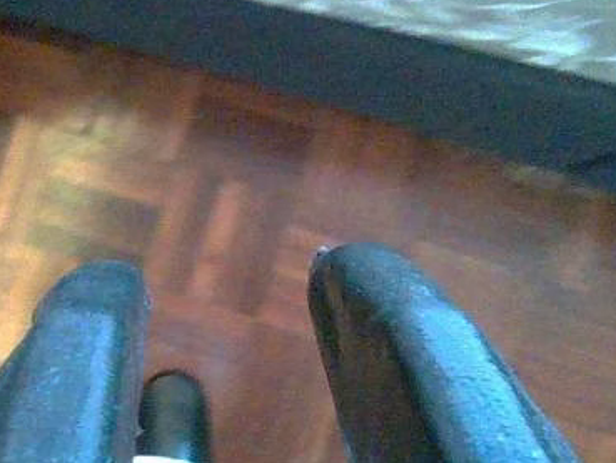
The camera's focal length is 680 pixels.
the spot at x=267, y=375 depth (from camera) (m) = 0.68
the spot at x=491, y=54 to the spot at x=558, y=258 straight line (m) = 0.33
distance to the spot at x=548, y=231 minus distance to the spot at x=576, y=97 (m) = 0.23
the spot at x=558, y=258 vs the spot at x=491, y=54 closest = spot at x=491, y=54
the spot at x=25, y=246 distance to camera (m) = 0.66
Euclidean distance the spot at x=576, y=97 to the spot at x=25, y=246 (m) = 0.52
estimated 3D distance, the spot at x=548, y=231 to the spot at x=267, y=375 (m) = 0.32
